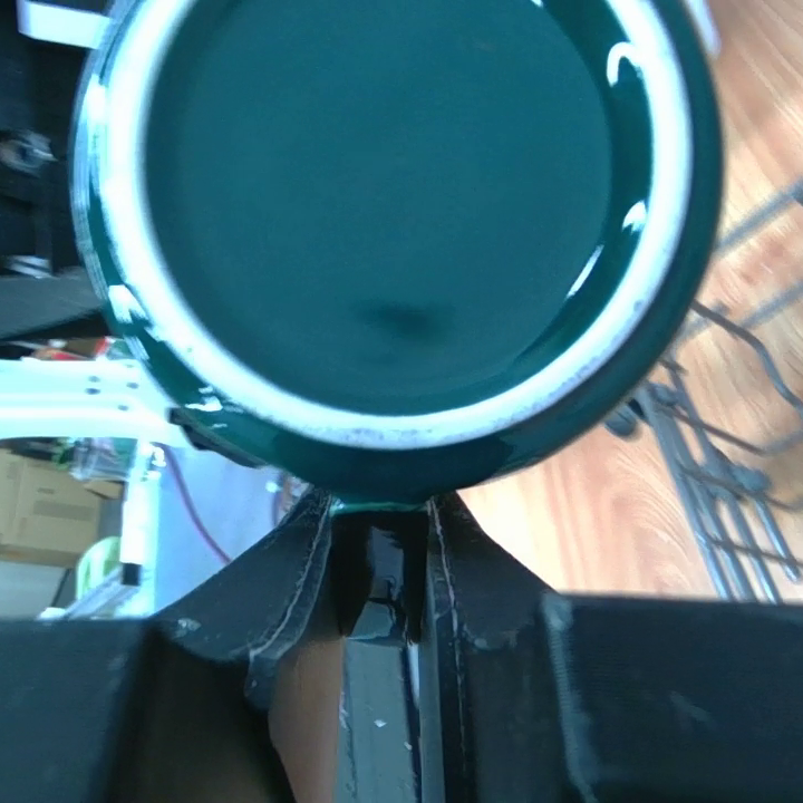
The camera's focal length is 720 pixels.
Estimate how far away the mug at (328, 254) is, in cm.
9.8
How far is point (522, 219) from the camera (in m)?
0.101
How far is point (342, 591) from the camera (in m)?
0.108
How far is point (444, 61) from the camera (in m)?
0.099
